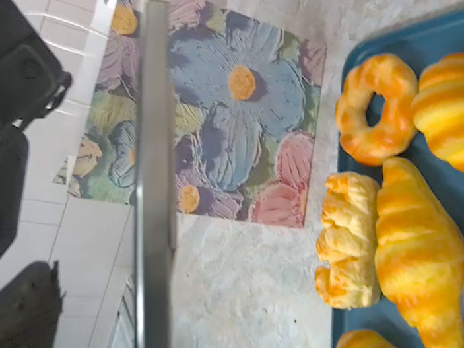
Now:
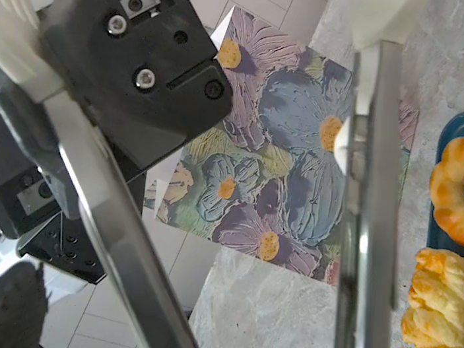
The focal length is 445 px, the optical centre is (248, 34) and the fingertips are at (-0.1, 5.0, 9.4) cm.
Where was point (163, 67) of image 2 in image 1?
out of view
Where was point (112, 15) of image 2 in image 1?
out of view
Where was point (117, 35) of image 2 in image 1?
out of view
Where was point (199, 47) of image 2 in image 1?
[11, 28]
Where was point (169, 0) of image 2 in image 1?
out of view
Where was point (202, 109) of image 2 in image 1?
[24, 90]
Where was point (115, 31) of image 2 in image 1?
out of view
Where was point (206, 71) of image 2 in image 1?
[19, 51]
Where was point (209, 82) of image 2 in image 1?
[24, 63]
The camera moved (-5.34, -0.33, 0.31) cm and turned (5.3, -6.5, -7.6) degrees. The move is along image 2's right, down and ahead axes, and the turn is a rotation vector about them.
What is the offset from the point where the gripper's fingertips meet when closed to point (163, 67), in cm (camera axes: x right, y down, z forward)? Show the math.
Match in image 1: out of view, so can't triangulate
Depth by eye ≈ 17.8 cm
Right of the camera = (x − centre x) × depth / focal length = (163 − 248) × 17.8 / 445 = -3.4 cm
Down from the camera = (y − centre y) × depth / focal length = (67 − 34) × 17.8 / 445 = 1.3 cm
From the fingertips = (right, down, depth) − fingertips = (-3.4, 1.3, 17.8) − (-0.1, 5.0, 9.4) = (-3.3, -3.7, 8.4) cm
Would closing now pinch that exact spot? no
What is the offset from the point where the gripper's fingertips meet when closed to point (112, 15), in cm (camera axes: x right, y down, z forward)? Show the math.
Match in image 1: out of view, so can't triangulate
Depth by eye ≈ 16.3 cm
Right of the camera = (x − centre x) × depth / focal length = (112 − 248) × 16.3 / 445 = -5.0 cm
Down from the camera = (y − centre y) × depth / focal length = (15 − 34) × 16.3 / 445 = -0.7 cm
From the fingertips = (right, down, depth) − fingertips = (-5.0, -0.7, 16.3) − (-0.1, 5.0, 9.4) = (-4.9, -5.7, 6.9) cm
Would closing now pinch that exact spot? no
